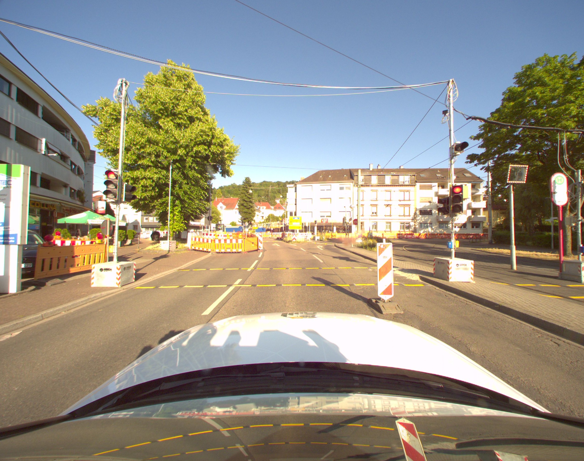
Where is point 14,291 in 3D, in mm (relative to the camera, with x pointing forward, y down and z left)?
(5226, 1472, 6735)

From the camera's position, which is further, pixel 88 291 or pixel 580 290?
pixel 580 290

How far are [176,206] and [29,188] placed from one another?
39.3ft

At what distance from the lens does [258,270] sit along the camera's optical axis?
8480 mm

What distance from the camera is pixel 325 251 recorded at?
15.9 m

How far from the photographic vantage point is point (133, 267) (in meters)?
6.77

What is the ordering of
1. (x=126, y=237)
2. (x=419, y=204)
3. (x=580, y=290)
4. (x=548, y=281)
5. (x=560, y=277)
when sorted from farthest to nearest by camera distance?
1. (x=419, y=204)
2. (x=126, y=237)
3. (x=560, y=277)
4. (x=548, y=281)
5. (x=580, y=290)

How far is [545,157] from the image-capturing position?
13.6 m

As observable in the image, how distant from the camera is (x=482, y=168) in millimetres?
15893

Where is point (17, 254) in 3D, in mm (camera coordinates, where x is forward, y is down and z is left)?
(5228, 603, 6656)

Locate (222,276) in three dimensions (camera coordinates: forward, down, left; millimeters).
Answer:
(7440, 1594, 2488)

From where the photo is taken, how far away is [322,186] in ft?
161

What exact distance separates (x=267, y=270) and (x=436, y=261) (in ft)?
19.4

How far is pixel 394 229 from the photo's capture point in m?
47.0

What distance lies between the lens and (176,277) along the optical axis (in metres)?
7.45

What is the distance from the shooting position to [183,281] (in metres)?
6.82

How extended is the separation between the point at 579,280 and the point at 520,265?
13.4 feet

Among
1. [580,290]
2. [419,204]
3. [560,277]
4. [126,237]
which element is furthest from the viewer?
[419,204]

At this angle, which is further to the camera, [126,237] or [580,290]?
[126,237]

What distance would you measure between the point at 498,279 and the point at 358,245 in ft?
40.7

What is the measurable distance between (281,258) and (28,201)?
358 inches

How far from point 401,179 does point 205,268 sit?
158 ft

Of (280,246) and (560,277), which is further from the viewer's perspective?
(280,246)
